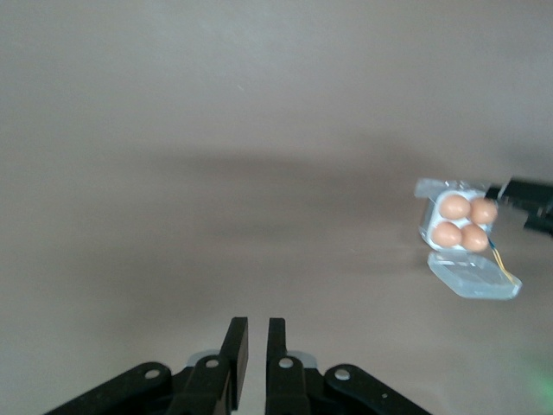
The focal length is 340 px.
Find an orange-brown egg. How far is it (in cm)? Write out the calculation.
Pixel: (475, 238)
Edge pixels: (474, 224), (475, 250)
Size in pixels = √((475 - 474)² + (250 - 224)²) = 26 px
Actual size ≈ 4.3 cm
Depth = focal length · actual size / size in pixels = 340 · 4.3 / 26 = 56.2 cm
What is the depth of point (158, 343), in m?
0.58
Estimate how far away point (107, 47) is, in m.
0.42
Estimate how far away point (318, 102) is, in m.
0.47
